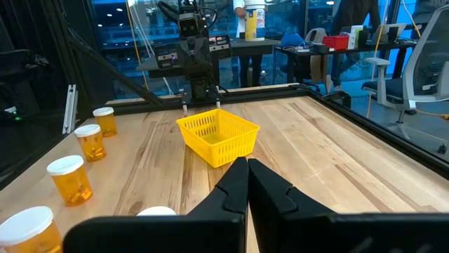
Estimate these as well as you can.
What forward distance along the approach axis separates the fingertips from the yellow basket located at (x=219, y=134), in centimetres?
40.0 cm
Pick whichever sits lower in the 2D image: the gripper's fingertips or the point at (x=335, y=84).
the gripper's fingertips
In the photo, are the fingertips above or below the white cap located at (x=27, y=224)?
above
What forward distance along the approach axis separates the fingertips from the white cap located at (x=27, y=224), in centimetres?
8.3 cm
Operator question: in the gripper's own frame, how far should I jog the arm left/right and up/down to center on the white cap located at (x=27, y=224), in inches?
left: 8.6 in, down: 4.7 in
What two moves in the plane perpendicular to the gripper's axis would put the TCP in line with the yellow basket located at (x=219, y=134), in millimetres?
left: 35 mm, down: 150 mm
